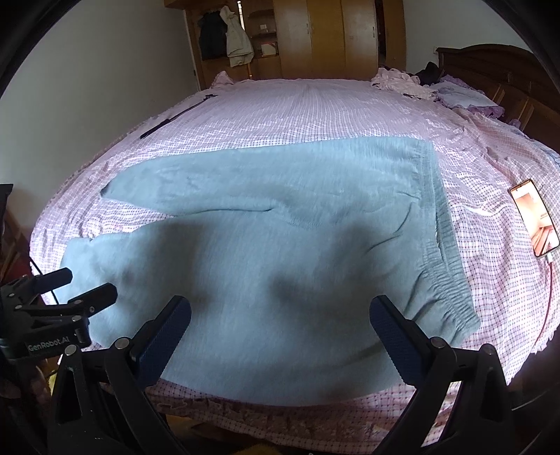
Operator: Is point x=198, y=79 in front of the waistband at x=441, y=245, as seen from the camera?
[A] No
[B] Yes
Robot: A
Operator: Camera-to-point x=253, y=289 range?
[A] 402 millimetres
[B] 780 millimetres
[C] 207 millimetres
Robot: C
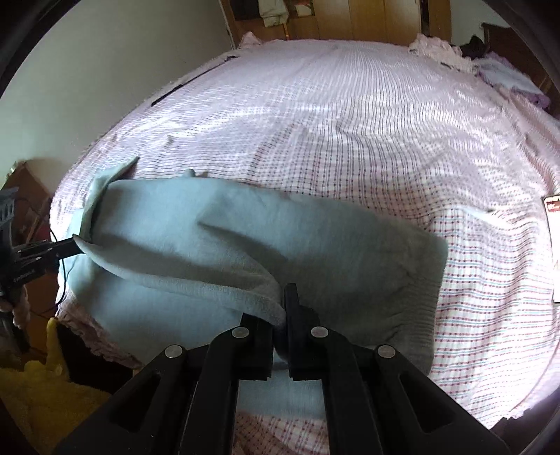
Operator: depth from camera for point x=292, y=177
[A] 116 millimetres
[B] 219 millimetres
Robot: B
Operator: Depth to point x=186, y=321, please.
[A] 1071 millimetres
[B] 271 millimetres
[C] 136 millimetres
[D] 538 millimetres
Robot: C
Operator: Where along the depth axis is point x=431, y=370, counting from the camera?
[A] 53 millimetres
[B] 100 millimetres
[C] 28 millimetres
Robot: B
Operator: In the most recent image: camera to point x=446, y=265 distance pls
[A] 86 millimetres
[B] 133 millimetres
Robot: B
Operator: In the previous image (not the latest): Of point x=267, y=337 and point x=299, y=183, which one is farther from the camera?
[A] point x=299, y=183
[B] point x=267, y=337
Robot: A
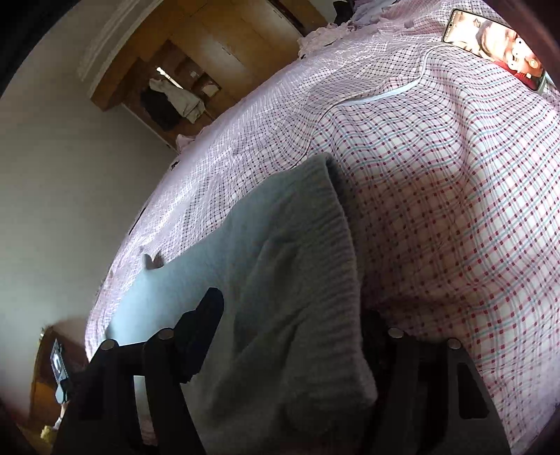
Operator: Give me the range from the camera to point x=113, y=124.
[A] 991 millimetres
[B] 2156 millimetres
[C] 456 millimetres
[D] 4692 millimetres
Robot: B
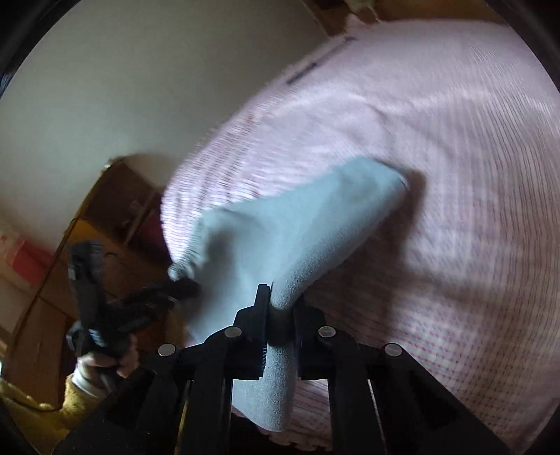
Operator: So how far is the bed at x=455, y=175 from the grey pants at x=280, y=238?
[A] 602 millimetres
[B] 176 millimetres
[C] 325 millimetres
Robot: B
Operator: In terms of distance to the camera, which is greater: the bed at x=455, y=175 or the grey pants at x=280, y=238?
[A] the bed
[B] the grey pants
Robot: B
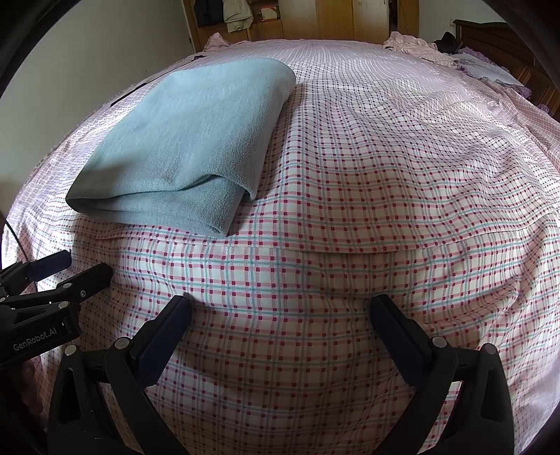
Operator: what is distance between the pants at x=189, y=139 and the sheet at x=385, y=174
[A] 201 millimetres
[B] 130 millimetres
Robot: B
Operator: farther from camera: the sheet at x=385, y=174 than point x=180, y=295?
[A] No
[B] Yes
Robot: B
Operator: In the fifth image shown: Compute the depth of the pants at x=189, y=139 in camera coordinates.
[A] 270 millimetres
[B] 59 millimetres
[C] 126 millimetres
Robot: C
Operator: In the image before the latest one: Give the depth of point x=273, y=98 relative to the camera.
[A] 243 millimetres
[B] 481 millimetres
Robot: B
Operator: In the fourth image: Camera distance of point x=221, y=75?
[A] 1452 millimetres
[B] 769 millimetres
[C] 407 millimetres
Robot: A
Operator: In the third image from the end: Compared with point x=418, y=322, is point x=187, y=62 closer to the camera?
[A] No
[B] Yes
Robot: A
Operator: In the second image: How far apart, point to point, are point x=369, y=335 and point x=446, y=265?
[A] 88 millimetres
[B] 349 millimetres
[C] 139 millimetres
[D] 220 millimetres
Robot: A
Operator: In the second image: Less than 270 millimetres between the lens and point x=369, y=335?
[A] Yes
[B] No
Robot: A
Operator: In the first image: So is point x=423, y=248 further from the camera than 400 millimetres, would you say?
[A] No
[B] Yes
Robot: A
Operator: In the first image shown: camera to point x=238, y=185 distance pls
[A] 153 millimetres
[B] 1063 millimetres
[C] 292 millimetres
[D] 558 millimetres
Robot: C
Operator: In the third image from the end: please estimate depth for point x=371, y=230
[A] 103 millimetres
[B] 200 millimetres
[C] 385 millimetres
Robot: A
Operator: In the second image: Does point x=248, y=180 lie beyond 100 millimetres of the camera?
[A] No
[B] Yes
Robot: B
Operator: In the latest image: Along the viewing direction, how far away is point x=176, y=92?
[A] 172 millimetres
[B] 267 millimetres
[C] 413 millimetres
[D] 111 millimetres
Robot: A
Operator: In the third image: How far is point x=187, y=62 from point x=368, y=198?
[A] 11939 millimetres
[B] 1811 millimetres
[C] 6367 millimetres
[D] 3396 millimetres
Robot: D
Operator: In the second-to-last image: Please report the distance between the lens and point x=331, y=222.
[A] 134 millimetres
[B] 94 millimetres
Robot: A
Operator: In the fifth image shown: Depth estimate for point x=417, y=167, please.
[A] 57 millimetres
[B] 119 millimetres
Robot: B
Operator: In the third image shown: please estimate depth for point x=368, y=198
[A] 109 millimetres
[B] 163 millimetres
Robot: A
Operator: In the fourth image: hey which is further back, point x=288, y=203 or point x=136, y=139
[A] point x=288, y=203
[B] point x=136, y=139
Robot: B
